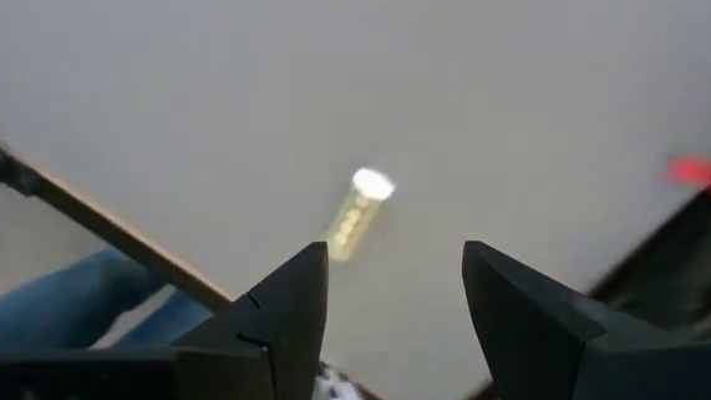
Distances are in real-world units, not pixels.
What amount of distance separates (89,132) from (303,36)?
180mm

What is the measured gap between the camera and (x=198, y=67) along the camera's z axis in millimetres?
271

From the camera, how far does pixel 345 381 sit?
0.341m

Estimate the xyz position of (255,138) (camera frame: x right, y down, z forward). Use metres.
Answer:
(-0.069, -0.043, 0.282)

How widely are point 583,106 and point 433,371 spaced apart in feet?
0.734

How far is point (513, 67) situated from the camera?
239mm

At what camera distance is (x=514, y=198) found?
0.871ft

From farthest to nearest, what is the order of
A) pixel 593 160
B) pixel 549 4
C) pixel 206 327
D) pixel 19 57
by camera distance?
1. pixel 19 57
2. pixel 593 160
3. pixel 549 4
4. pixel 206 327

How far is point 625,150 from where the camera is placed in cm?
24.4

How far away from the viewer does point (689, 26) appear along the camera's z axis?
218 millimetres

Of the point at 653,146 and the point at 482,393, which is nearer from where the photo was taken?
the point at 653,146

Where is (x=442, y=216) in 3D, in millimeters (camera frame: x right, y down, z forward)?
(60, 11, 278)

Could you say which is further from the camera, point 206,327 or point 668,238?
point 668,238

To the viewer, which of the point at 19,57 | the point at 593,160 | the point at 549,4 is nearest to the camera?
the point at 549,4

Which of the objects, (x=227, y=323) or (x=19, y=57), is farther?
(x=19, y=57)

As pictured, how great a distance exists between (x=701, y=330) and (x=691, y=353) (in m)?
0.273

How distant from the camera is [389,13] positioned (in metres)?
0.241

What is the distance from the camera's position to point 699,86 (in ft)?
0.743

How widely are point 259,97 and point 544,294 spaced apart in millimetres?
237

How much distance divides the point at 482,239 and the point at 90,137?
11.68 inches

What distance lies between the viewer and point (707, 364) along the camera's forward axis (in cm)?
4.1

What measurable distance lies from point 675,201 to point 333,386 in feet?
0.935

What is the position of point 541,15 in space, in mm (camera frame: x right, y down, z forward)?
(107, -106, 228)
